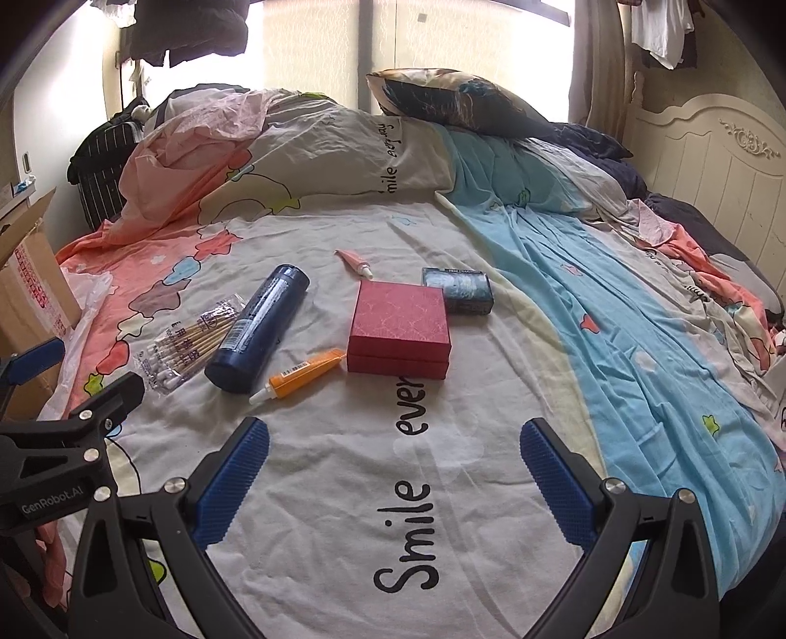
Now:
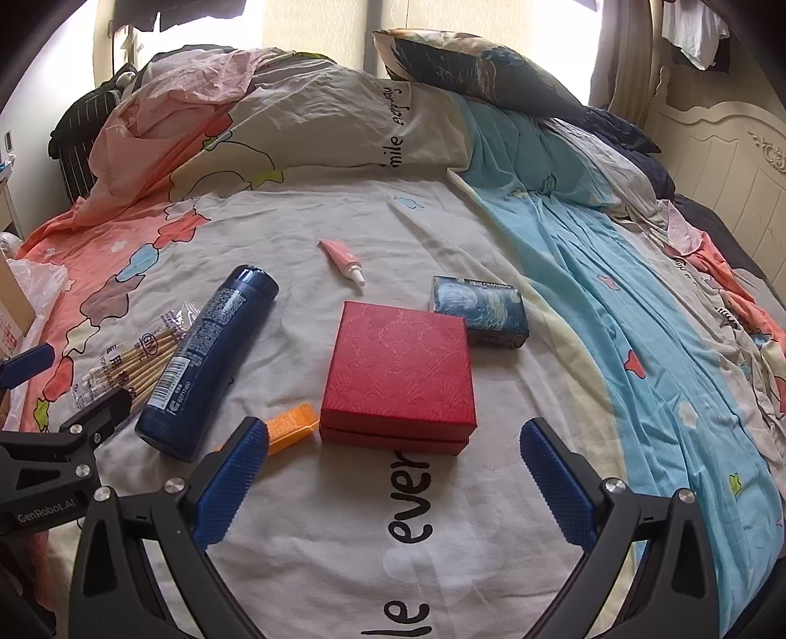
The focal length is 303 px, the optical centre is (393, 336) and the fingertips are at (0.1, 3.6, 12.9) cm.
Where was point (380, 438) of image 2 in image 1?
[388, 360]
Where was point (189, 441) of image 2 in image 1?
[251, 372]
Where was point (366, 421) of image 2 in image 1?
[379, 344]
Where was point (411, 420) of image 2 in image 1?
[408, 341]
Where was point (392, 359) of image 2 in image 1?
[394, 310]
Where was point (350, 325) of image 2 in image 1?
[365, 294]
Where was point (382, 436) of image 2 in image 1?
[389, 358]
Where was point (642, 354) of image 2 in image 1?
[597, 317]
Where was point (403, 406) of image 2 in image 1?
[403, 335]
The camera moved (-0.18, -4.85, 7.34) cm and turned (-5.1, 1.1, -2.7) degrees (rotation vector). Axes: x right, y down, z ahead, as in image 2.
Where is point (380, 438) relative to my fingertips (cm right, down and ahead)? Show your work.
Same point in image 1: (388, 360)
Lens distortion: small
With the camera's turn undone = (388, 360) rotated by (5.1, -1.1, 2.7) degrees = (382, 333)
Disparity in y = 333 - 438 = -105 px
Pixels from centre = 333 - 336 = -3 px
Depth = (focal length · move down - pixels from centre · move ahead) / disparity = (303 · (-4.85) - (-3) · 7.34) / (-105) = (-1469.55 - (-22.02)) / (-105) = -1447.53 / (-105) = 13.8 cm
Right of the camera ≈ -0.6 cm
Down from the camera ≈ 4.9 cm
Offset = (right, down, depth) - fingertips = (-0.6, 4.9, 13.8) - (0.1, 3.6, 12.9) = (-0.7, 1.3, 0.9) cm
Between the fingers? maybe
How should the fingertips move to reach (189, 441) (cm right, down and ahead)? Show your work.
Same point in image 1: (251, 372)
Lens distortion: too large to triangulate
Depth ≈ 11.5 cm
Right of the camera ≈ -9.9 cm
Down from the camera ≈ 5.1 cm
Offset = (right, down, depth) - fingertips = (-9.9, 5.1, 11.5) - (0.1, 3.6, 12.9) = (-10.0, 1.5, -1.4) cm
Between the fingers? no
